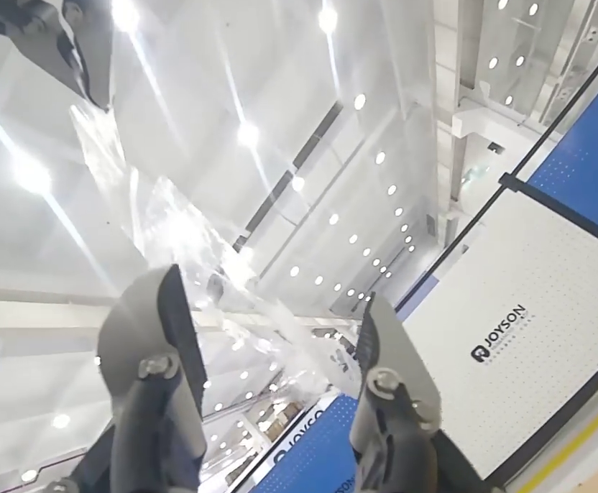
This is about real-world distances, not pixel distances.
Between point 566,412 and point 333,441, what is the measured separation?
134.4 cm

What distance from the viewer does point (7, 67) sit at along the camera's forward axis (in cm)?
439.1

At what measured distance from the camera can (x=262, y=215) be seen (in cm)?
864.4

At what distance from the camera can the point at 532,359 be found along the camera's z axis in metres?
1.937

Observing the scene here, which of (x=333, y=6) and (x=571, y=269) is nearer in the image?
(x=571, y=269)

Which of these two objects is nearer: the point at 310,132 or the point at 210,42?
the point at 210,42

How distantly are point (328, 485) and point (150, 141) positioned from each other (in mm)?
6156

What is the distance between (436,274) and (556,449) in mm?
1152

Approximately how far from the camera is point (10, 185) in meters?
4.971

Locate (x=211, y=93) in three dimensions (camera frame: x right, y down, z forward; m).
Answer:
(-1.593, -2.785, 6.503)

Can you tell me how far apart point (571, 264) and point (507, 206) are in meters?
0.469

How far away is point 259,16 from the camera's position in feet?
20.464

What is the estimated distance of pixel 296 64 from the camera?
714.4cm

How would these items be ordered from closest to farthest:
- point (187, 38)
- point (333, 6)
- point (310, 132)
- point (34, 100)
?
point (34, 100)
point (187, 38)
point (333, 6)
point (310, 132)

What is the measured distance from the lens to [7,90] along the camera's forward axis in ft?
14.788

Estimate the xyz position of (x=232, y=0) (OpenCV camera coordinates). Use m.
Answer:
(-1.079, -3.941, 5.854)

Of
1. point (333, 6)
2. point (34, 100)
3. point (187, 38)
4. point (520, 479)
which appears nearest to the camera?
point (520, 479)

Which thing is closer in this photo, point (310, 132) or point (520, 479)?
point (520, 479)

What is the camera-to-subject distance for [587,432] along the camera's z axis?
164.8 centimetres

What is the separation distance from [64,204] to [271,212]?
451.3cm

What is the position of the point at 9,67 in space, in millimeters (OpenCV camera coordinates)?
(-3858, -2423, 4415)

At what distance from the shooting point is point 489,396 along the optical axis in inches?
77.23

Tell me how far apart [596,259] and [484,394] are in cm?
95.9
